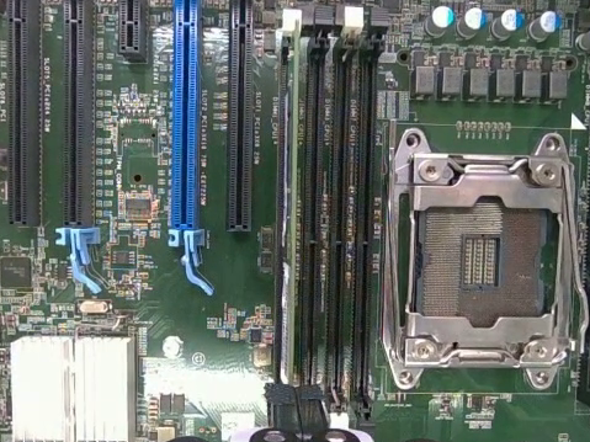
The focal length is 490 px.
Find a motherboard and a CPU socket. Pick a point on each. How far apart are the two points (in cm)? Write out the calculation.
Motherboard: pixel (197, 179), depth ≈ 18.5 cm
CPU socket: pixel (479, 277), depth ≈ 19.1 cm
Offset in the image plane ≈ 11.6 cm
Depth offset = 19.1 - 18.5 = 0.6 cm
Distance = √(offset in the image plane² + depth offset²) = √(11.6² + 0.6²) = 11.6 cm
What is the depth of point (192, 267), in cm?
18.0
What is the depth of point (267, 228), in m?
0.190
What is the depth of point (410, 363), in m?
0.190
